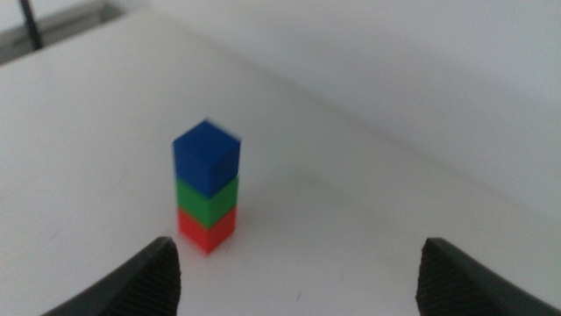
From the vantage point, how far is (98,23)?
93.1cm

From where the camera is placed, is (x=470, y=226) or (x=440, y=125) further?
(x=440, y=125)

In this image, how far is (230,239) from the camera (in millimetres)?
506

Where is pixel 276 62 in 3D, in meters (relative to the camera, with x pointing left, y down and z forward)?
(-0.004, -0.187, 0.764)

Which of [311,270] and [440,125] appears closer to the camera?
[311,270]

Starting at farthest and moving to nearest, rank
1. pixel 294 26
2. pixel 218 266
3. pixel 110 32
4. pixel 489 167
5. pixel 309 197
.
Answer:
pixel 110 32
pixel 294 26
pixel 489 167
pixel 309 197
pixel 218 266

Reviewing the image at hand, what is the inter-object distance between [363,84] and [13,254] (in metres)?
0.554

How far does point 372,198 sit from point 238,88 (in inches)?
12.88

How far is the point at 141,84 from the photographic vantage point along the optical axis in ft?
2.350

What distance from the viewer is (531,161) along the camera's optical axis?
1.884ft

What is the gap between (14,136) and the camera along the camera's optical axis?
58.8cm

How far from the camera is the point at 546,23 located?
475mm

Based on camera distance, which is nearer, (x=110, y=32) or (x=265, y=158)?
(x=265, y=158)

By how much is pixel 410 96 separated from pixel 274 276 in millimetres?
360

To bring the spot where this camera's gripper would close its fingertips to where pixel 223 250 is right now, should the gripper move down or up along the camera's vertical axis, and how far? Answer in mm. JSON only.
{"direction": "down", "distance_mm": 81}

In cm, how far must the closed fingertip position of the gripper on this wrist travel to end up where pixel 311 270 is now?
38.6

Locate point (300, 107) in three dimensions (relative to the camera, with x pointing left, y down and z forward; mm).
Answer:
(-47, -96, 725)

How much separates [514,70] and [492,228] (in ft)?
0.731

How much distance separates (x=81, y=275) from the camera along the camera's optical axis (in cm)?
44.8

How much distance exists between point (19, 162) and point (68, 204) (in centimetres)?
11.1

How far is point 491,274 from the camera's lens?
0.091 metres

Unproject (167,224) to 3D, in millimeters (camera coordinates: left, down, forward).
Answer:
(138, 83, 511)

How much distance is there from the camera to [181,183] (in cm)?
42.8

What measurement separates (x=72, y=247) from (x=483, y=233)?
54.5cm

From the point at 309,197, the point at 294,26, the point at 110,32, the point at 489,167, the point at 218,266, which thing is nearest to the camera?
the point at 218,266

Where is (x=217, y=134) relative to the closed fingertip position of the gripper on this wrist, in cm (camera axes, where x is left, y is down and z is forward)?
(6.7, -5.9, 29.4)

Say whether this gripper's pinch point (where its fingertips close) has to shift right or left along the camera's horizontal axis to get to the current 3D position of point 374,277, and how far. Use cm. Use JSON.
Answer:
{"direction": "right", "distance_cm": 11.7}
